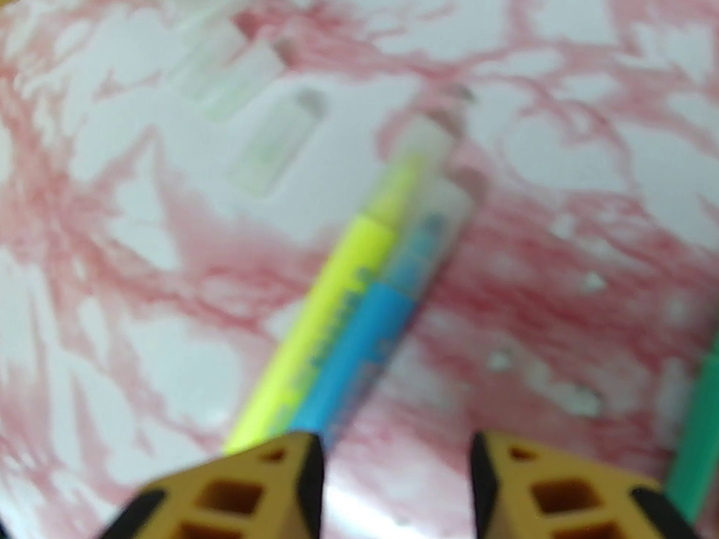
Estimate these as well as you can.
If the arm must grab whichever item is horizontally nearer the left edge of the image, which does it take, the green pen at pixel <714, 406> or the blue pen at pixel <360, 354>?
The blue pen
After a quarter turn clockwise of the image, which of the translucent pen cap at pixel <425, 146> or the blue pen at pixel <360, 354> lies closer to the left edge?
The blue pen
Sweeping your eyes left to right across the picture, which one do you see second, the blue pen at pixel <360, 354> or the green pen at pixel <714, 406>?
The green pen
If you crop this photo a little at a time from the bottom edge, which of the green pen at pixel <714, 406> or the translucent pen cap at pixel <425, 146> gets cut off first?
The green pen
